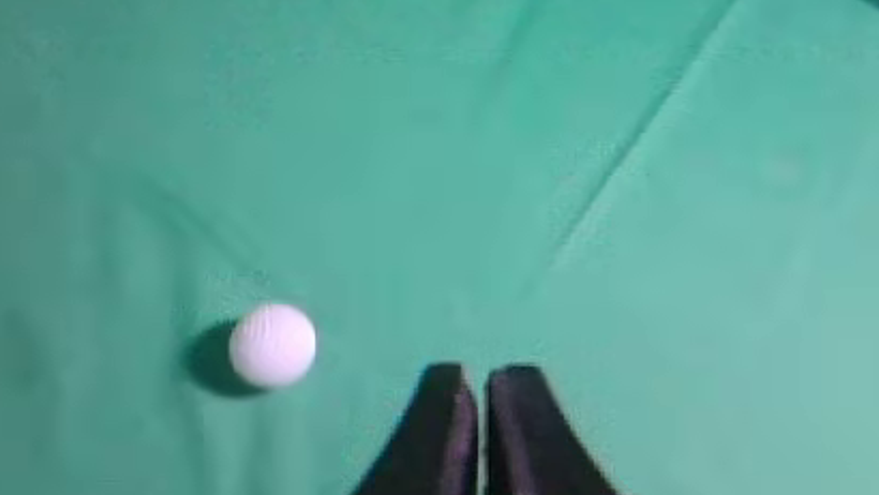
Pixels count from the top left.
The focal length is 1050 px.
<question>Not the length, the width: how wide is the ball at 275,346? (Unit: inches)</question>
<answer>Probably around 1.6 inches.</answer>
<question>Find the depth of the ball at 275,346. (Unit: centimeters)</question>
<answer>Somewhere near 49.9 centimeters.</answer>
